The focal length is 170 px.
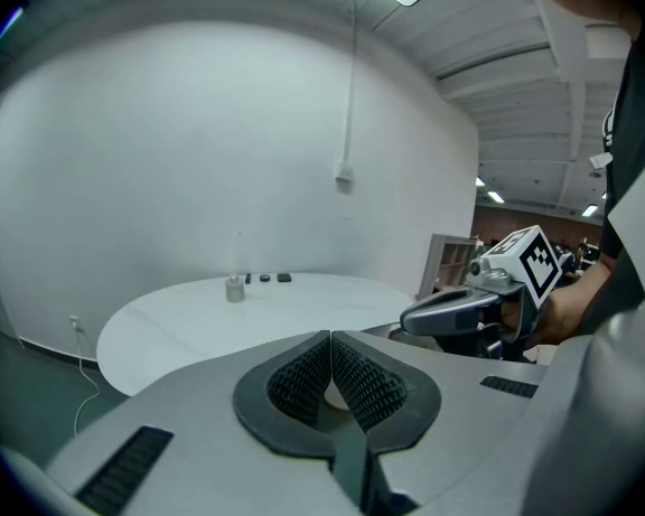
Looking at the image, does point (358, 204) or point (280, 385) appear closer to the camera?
point (280, 385)

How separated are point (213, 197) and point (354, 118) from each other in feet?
2.943

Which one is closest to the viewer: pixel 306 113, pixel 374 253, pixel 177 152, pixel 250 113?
pixel 177 152

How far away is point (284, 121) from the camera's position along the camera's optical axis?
2.258ft

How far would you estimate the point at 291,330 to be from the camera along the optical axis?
499 mm

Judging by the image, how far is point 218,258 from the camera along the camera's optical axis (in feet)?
2.499

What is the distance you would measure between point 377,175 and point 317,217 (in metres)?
0.496

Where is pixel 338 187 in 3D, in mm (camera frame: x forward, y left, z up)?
(906, -92, 400)

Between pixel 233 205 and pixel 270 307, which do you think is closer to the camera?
pixel 270 307

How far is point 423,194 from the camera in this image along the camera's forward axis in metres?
1.198

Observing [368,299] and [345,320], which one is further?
[368,299]

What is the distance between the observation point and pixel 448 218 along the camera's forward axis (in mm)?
1442

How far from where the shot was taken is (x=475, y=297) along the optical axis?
0.147 m

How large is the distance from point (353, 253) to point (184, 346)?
3.137ft

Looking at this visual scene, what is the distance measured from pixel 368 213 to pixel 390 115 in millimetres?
713

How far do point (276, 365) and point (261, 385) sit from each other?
0.046ft

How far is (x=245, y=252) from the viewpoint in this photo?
0.811 m

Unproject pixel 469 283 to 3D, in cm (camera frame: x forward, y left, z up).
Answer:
(18.5, -19.8, -3.7)

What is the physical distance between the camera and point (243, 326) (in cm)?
48.0

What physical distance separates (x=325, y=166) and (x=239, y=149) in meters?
0.447

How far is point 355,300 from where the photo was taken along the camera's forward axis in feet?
2.382

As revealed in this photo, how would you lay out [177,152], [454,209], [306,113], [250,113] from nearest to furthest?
[177,152] → [250,113] → [306,113] → [454,209]

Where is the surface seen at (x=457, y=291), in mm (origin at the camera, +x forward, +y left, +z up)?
(185, -176, -46)
